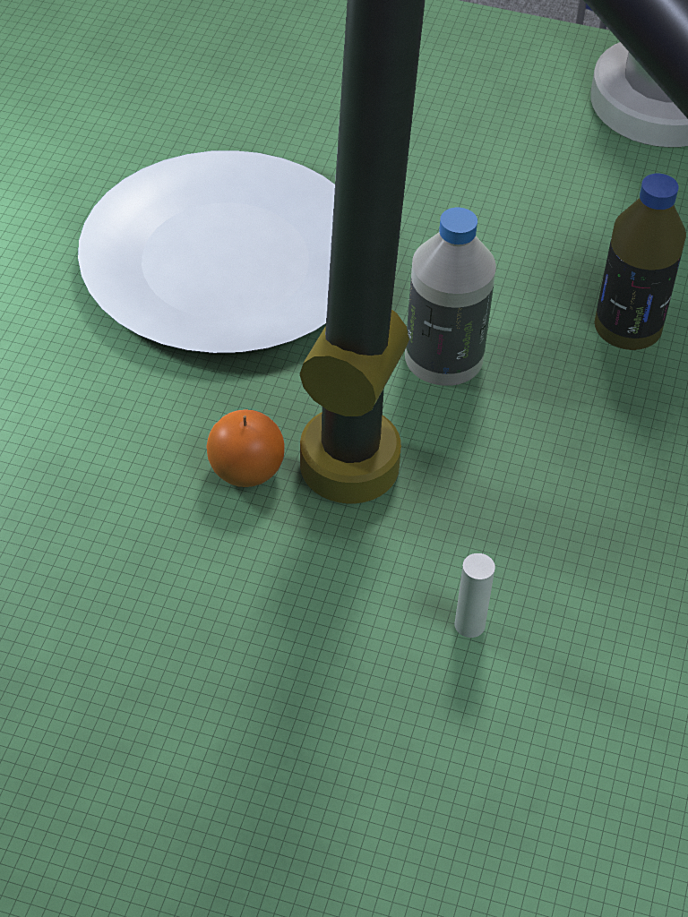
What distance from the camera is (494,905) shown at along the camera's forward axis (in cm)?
114.5

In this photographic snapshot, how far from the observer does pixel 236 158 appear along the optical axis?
1.603 meters

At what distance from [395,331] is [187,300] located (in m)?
0.290

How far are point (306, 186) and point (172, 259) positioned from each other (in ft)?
0.497

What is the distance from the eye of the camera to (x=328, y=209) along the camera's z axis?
1.566 m

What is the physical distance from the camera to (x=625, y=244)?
1.400 metres

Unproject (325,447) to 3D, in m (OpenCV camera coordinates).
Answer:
(-0.015, -0.009, 1.348)

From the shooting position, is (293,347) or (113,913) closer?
(113,913)

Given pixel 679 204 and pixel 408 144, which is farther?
pixel 679 204

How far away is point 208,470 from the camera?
4.532 feet

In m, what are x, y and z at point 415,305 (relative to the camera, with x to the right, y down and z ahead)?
(0.059, -0.127, 1.399)

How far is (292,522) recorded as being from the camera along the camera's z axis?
4.428 ft

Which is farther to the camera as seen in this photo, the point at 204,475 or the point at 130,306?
the point at 130,306

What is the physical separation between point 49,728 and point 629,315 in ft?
1.989

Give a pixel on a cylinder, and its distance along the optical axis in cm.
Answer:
[474, 595], 124.0 cm

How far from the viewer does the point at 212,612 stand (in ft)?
4.239

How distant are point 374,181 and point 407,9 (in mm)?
135

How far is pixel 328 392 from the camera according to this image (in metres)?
1.273
